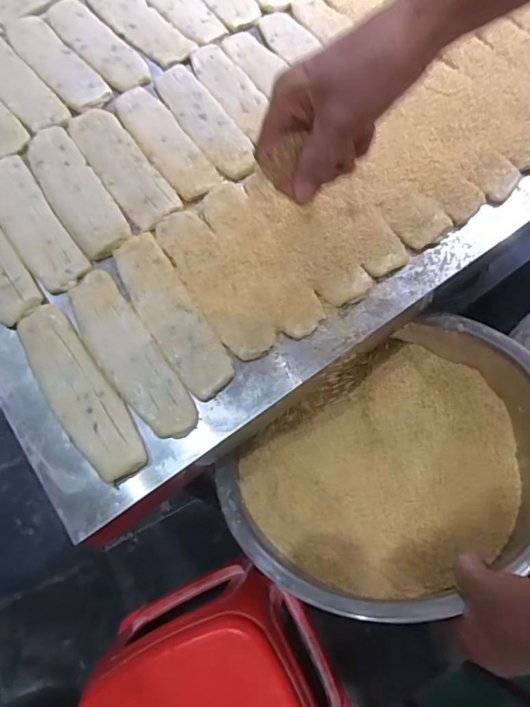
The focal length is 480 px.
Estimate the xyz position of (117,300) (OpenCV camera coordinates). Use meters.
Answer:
(-0.144, -0.052, 0.473)

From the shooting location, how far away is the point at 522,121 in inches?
21.56

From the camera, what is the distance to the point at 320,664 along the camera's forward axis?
3.123ft

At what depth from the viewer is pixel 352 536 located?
468 mm

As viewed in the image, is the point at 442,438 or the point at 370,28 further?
the point at 442,438

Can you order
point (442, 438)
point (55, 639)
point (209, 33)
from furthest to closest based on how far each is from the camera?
point (55, 639) > point (209, 33) > point (442, 438)

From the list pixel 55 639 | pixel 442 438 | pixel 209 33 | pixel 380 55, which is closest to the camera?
pixel 380 55

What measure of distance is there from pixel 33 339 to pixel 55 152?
22.7 cm

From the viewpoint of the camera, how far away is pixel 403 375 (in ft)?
1.868

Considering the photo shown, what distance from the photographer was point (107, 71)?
595 mm

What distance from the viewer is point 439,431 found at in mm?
526

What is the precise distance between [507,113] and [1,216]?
57.4 centimetres

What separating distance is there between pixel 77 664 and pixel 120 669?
0.552m

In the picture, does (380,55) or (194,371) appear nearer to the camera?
(380,55)

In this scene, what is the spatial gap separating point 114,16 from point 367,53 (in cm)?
50.4

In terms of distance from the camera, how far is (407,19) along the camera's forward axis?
0.918 feet

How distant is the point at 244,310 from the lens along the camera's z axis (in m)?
0.467

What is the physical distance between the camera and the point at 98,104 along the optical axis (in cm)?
57.6

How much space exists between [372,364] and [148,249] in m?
0.287

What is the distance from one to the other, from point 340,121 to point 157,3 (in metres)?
0.490

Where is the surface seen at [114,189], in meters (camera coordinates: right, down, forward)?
(-0.166, -0.181, 0.532)

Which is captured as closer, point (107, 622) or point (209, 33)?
point (209, 33)

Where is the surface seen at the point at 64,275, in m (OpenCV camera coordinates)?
(-0.202, -0.078, 0.486)
